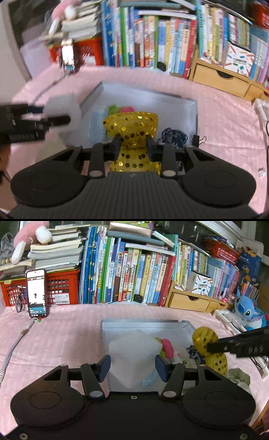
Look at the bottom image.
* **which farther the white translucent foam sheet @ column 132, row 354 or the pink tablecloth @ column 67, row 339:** the pink tablecloth
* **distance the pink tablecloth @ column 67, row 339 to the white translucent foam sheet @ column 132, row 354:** 0.23 metres
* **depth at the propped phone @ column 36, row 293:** 0.31 metres
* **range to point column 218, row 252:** 0.47 metres
